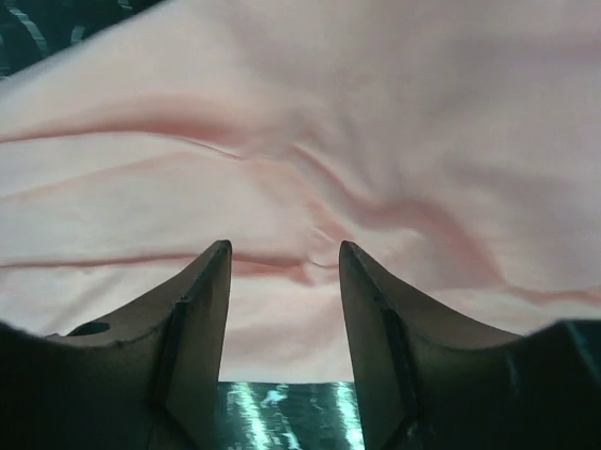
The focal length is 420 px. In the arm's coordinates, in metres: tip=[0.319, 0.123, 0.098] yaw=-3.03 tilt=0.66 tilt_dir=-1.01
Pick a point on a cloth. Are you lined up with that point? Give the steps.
Cloth: pixel (411, 97)
Going straight down, the gripper lands at: (337, 191)
Gap right in the image ≈ 0.036 m
Gap up in the image ≈ 0.050 m
Image right, in the arm's axes = (cos(yaw), sin(yaw)) = (cos(-3.03), sin(-3.03)) = (-0.994, -0.111)
Image up, in the arm's axes = (-sin(yaw), cos(yaw)) = (0.111, -0.994)
Move = gap right × image right + gap up × image up = 0.036 × (-0.994, -0.111) + 0.050 × (0.111, -0.994) = (-0.030, -0.054) m
Target = tip + move = (0.319, 0.123) + (-0.030, -0.054) = (0.289, 0.069) m
Length of the move = √((-0.030)² + (-0.054)²) = 0.062 m
Lined up (within 0.02 m)? 0.062 ≥ 0.02, so no
